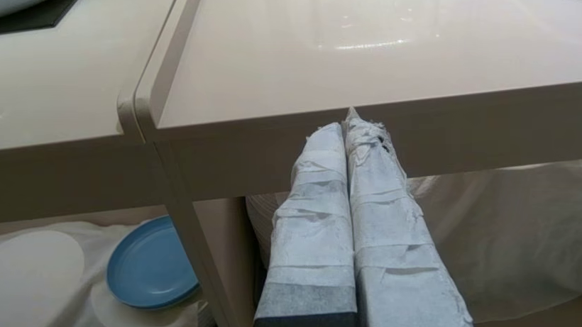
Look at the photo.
[INFO] the spot at <405, 94> range from camera: 16 inches.
[INFO] camera depth of the spot at <218, 117>: 16 inches.
[INFO] depth at the spot at <121, 128>: 16 inches.
[INFO] the spot at <405, 94> to the spot at <223, 169> straight line: 7 inches.
[INFO] far object the spot at <565, 232> vs the spot at <223, 169>: The spot at <565, 232>.
[INFO] the spot at <563, 142> observed depth: 17 inches.
[INFO] dist the spot at <145, 169> to the spot at <218, 117>: 4 inches.
[INFO] the spot at <145, 169> depth (from camera): 17 inches.
